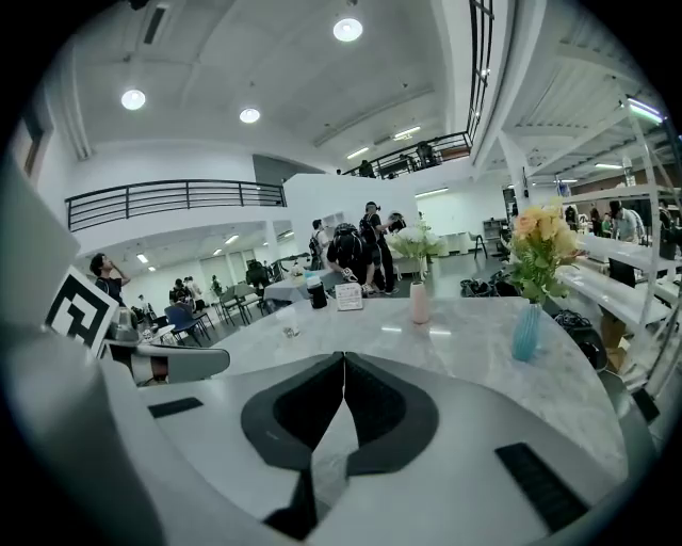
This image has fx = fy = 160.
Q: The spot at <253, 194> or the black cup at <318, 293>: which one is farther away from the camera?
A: the spot at <253, 194>
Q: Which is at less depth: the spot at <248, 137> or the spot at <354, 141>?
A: the spot at <248, 137>
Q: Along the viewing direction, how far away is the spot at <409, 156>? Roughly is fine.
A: around 4.2 m
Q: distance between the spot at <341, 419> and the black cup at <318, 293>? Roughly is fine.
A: around 0.6 m
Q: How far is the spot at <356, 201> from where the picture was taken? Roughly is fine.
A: around 3.8 m
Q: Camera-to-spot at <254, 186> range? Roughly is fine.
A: around 4.3 m
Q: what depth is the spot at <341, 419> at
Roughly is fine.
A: around 0.2 m
